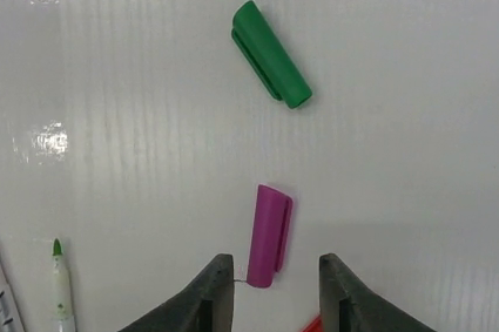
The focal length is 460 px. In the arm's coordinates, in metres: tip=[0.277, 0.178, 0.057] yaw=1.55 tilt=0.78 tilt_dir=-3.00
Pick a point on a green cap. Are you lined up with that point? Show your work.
Green cap: pixel (254, 35)
Where the gripper would land if lowered straight down: (292, 240)
Error right in the image ≈ -0.013 m
Error up in the image ≈ 0.080 m
Image right, in the arm's axes = (cos(yaw), sin(yaw)) = (cos(1.55), sin(1.55)) = (0.021, 1.000)
Image up, in the arm's axes = (-sin(yaw), cos(yaw)) = (-1.000, 0.021)
Move = error right · image right + error up · image up = -0.013 · (0.021, 1.000) + 0.080 · (-1.000, 0.021) = (-0.080, -0.011) m
Target = tip + move = (0.277, 0.178) + (-0.080, -0.011) = (0.197, 0.167) m
Length of the move = √((-0.080)² + (-0.011)²) = 0.081 m
Lined up (within 0.02 m)? 0.081 ≥ 0.02, so no
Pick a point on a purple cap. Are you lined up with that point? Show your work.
Purple cap: pixel (272, 203)
Where the gripper would land if lowered straight down: (292, 240)
Error right in the image ≈ -0.007 m
Error up in the image ≈ 0.017 m
Image right, in the arm's axes = (cos(yaw), sin(yaw)) = (cos(1.55), sin(1.55)) = (0.021, 1.000)
Image up, in the arm's axes = (-sin(yaw), cos(yaw)) = (-1.000, 0.021)
Move = error right · image right + error up · image up = -0.007 · (0.021, 1.000) + 0.017 · (-1.000, 0.021) = (-0.017, -0.007) m
Target = tip + move = (0.277, 0.178) + (-0.017, -0.007) = (0.260, 0.171) m
Length of the move = √((-0.017)² + (-0.007)²) = 0.018 m
Lined up (within 0.02 m)? 0.018 < 0.02, so yes
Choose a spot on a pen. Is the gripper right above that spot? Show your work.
Pen: pixel (4, 309)
Where the gripper would land if lowered straight down: (292, 240)
Error right in the image ≈ -0.133 m
Error up in the image ≈ -0.034 m
Image right, in the arm's axes = (cos(yaw), sin(yaw)) = (cos(1.55), sin(1.55)) = (0.021, 1.000)
Image up, in the arm's axes = (-sin(yaw), cos(yaw)) = (-1.000, 0.021)
Move = error right · image right + error up · image up = -0.133 · (0.021, 1.000) + (-0.034) · (-1.000, 0.021) = (0.031, -0.134) m
Target = tip + move = (0.277, 0.178) + (0.031, -0.134) = (0.308, 0.044) m
Length of the move = √(0.031² + (-0.134)²) = 0.138 m
Lined up (within 0.02 m)? 0.138 ≥ 0.02, so no
